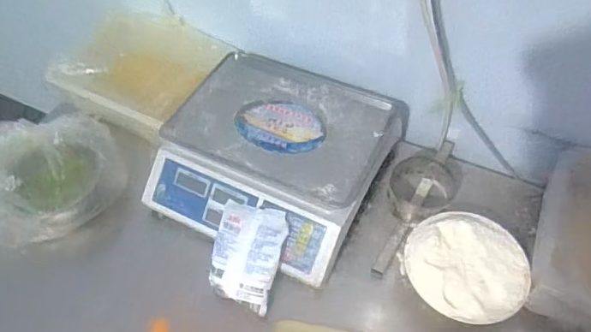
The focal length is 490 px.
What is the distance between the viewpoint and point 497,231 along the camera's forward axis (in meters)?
0.70

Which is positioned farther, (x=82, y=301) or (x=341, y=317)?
(x=82, y=301)

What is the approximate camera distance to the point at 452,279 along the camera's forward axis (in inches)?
26.15

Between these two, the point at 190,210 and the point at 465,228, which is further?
the point at 190,210

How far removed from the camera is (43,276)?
2.594 ft

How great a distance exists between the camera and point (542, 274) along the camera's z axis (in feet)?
2.13

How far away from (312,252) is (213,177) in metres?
0.19

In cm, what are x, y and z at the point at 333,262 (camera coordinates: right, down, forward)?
(5.5, 14.0, 71.8)

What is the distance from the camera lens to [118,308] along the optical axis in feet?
2.69

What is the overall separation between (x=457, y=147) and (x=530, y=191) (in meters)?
0.14

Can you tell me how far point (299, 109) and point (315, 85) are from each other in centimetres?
5.8

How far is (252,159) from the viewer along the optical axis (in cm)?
75.1

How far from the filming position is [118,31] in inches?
37.83

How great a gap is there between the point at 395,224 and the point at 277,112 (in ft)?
0.86

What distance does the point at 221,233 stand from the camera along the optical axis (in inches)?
28.24

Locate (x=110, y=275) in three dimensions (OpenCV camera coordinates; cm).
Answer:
(-30.8, 18.1, 82.2)

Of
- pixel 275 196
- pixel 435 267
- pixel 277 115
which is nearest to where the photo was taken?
pixel 435 267

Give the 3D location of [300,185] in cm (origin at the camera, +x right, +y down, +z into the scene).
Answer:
(0.7, 2.8, 71.5)

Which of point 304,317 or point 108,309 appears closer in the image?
point 304,317

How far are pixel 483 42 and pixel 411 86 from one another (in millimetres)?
140

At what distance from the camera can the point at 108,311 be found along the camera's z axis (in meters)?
0.82

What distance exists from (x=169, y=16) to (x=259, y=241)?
0.52 m

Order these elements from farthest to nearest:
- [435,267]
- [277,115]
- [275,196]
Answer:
[277,115], [275,196], [435,267]
